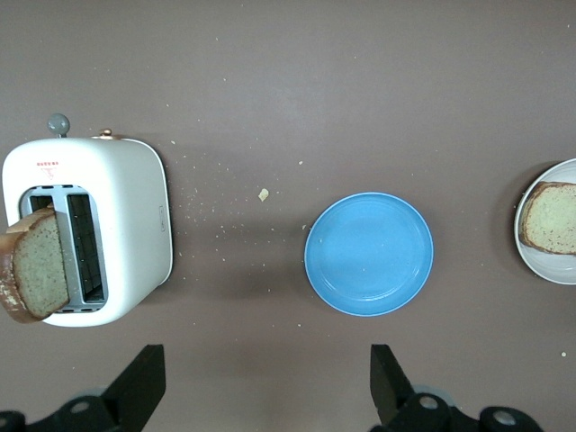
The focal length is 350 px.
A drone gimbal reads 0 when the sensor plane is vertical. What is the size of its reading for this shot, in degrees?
80 deg
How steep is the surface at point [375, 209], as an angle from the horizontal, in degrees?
10 deg
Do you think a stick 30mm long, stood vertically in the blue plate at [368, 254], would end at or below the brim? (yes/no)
no
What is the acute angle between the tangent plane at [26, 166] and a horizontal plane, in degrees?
3 deg
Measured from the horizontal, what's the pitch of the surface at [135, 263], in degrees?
84 deg
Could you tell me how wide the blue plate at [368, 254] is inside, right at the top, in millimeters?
188mm
